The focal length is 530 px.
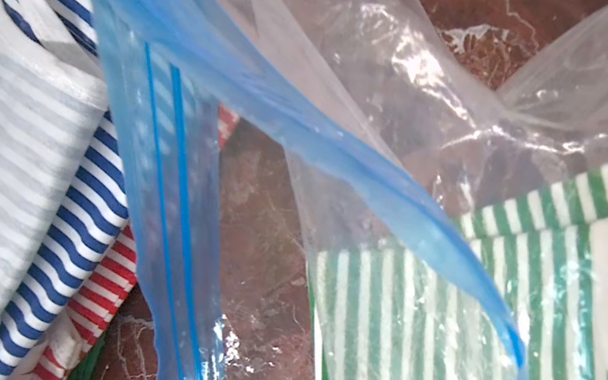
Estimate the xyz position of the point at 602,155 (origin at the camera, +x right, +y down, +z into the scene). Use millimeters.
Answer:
(109, -14, 183)

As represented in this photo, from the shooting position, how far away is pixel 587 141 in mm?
188

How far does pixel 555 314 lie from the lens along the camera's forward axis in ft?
0.57

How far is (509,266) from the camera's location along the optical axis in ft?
0.63

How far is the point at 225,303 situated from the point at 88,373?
9.8 cm

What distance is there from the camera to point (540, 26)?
218 millimetres

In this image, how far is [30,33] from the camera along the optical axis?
32.0 cm

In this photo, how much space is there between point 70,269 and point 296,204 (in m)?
0.11

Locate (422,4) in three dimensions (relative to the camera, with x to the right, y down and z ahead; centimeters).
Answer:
(5.6, -7.7, 25.7)

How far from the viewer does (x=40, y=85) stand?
30.1 cm

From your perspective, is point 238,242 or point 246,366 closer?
point 246,366

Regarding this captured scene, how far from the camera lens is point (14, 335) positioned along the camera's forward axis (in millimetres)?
286

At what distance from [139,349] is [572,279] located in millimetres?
232

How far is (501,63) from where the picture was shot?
22.4 centimetres

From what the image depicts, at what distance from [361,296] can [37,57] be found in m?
0.19

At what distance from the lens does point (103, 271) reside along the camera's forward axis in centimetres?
30.4

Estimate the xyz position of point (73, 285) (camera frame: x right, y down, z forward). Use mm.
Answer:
(-103, 45, 286)

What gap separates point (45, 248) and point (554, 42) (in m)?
0.25

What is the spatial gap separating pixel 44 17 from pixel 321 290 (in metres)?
0.18
